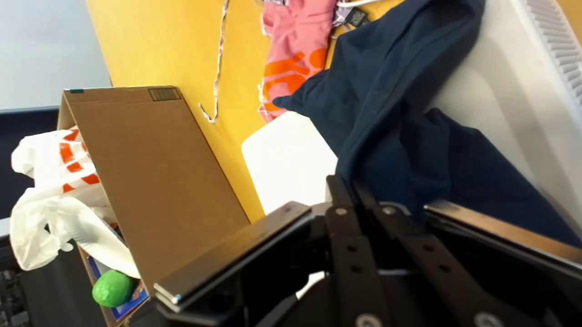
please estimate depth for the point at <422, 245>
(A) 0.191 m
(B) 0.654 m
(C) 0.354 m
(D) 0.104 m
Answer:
D
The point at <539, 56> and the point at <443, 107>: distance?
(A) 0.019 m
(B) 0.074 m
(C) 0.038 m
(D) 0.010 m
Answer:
B
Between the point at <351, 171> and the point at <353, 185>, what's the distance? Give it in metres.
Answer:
0.014 m.
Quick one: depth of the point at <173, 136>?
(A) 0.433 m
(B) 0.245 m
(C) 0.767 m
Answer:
C
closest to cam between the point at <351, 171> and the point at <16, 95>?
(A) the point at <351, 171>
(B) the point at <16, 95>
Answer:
A
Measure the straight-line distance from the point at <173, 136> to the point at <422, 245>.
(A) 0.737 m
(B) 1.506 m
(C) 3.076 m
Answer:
A
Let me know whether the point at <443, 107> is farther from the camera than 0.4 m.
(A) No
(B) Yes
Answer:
A
